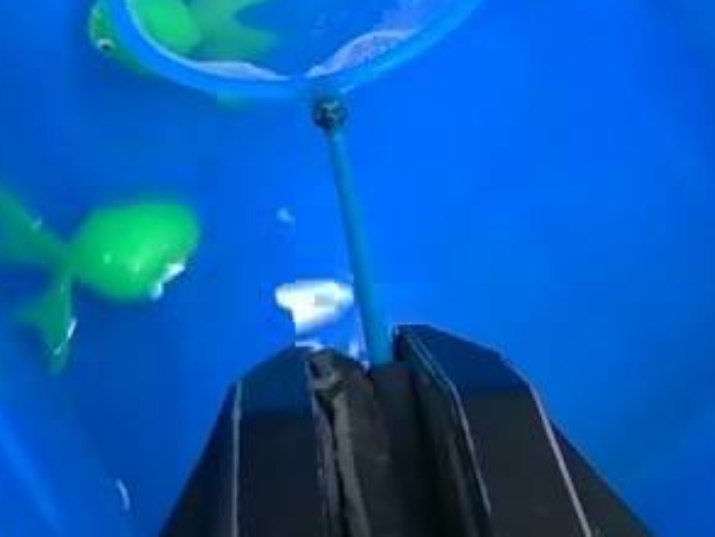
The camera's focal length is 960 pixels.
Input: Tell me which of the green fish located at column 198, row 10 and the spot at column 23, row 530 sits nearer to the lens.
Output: spot at column 23, row 530
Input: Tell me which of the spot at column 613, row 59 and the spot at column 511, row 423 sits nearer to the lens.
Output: spot at column 511, row 423
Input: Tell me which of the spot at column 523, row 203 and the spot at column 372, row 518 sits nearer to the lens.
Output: spot at column 372, row 518
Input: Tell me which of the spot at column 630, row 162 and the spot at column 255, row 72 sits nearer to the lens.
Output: spot at column 255, row 72
